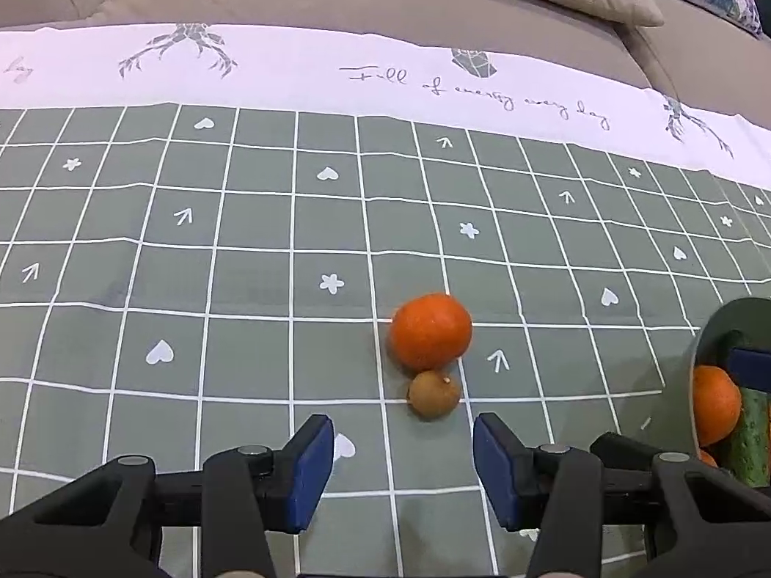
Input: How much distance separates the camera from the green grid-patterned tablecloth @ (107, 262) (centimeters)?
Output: 29.3 cm
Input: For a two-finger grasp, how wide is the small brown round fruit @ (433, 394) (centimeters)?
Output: 2.6 cm
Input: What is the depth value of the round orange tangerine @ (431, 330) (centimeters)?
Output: 27.5 cm
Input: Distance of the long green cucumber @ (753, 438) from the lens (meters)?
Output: 0.258 m
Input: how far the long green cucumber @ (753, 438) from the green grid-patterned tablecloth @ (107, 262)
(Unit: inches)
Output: 15.4 in
